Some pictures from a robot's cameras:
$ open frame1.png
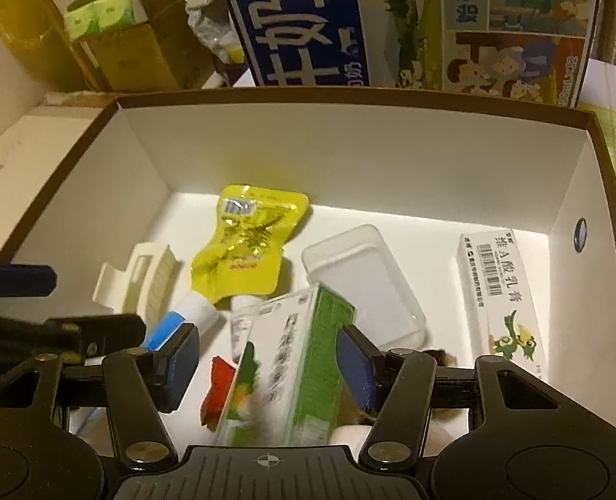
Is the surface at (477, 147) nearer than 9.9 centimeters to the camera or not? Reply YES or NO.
NO

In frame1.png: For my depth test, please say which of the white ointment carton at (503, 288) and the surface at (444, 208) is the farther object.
The surface at (444, 208)

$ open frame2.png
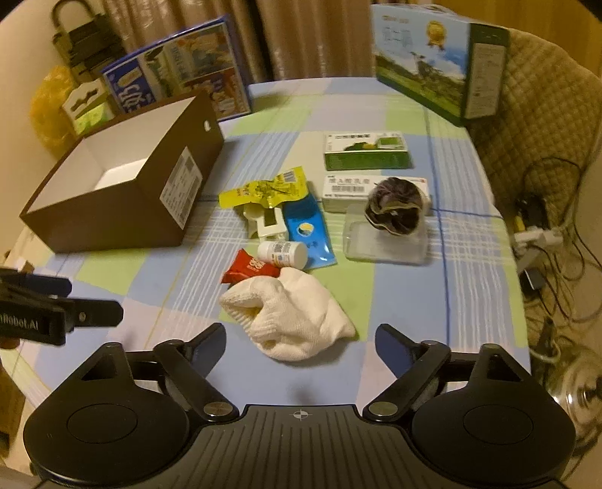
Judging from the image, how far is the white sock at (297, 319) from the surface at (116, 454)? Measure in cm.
17.7 centimeters

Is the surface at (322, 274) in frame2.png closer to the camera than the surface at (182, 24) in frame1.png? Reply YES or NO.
YES

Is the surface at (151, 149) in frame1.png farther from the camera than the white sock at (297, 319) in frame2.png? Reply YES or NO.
YES

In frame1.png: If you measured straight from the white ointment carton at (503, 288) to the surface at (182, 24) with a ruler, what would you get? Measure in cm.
108.4 centimeters

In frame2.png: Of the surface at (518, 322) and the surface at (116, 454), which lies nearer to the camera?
The surface at (116, 454)

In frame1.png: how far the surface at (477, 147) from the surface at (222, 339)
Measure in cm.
21.6 centimeters

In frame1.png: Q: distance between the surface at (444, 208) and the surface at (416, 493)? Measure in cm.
26.8 centimeters

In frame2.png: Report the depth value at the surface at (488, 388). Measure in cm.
5.7 centimeters

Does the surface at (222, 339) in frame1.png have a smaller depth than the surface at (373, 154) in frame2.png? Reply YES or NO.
YES

